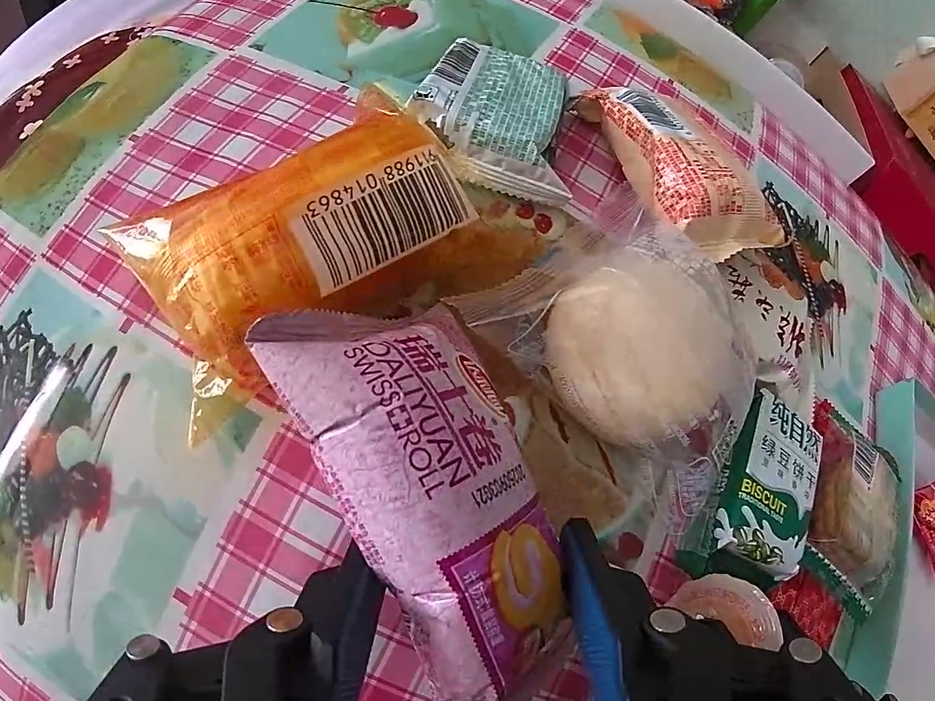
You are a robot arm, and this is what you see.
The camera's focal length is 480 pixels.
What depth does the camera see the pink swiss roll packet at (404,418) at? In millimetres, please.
90 mm.

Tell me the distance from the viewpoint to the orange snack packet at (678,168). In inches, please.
5.6 in.

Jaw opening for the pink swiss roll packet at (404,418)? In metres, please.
0.039 m.

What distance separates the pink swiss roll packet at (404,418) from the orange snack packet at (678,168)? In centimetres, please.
13.3 cm.

